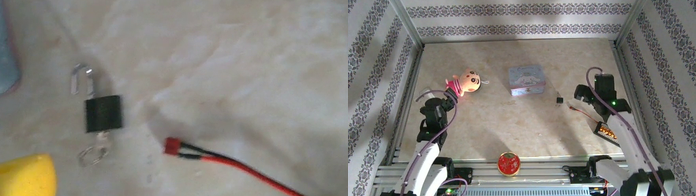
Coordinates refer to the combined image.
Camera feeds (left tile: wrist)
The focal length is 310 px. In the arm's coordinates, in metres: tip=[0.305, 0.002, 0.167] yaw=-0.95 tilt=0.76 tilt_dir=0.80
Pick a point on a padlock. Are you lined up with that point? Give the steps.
Padlock: pixel (103, 114)
Going straight down, the gripper lands at: (240, 156)
Error right in the picture ≈ -0.111 m
Error up in the picture ≈ 0.034 m
Picture right, in the arm's axes = (cos(yaw), sin(yaw)) = (cos(-0.95), sin(-0.95)) = (0.582, -0.813)
Picture up, in the arm's axes = (-sin(yaw), cos(yaw)) = (0.813, 0.582)
Move = error right × picture right + error up × picture up = -0.111 × (0.582, -0.813) + 0.034 × (0.813, 0.582) = (-0.037, 0.110) m
Goal = tip + move = (0.305, 0.002) + (-0.037, 0.110) = (0.268, 0.112) m
Length of the move = √((-0.037)² + 0.110²) = 0.116 m
Lined up (within 0.02 m)? 0.116 ≥ 0.02, so no
